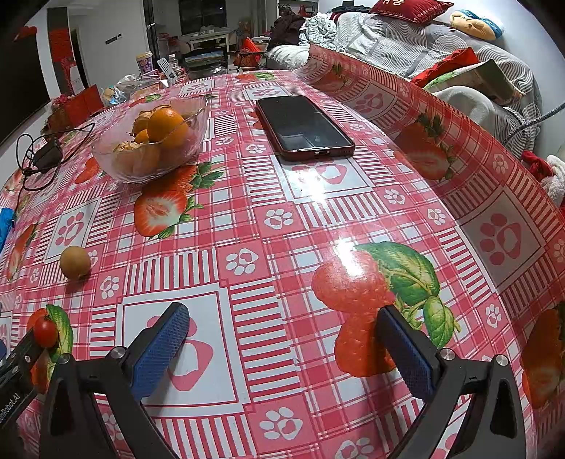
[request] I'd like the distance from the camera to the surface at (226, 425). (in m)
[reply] approximately 0.072m
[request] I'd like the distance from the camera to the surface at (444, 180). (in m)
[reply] approximately 0.170m
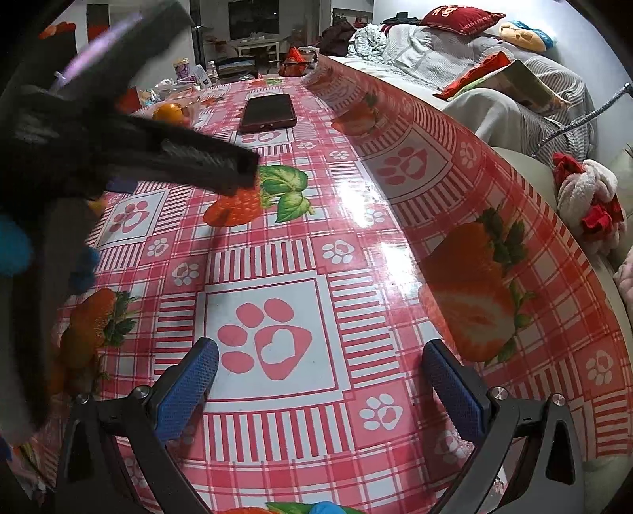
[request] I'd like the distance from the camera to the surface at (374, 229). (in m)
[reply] approximately 0.158m
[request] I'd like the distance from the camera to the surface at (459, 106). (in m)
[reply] approximately 0.494m
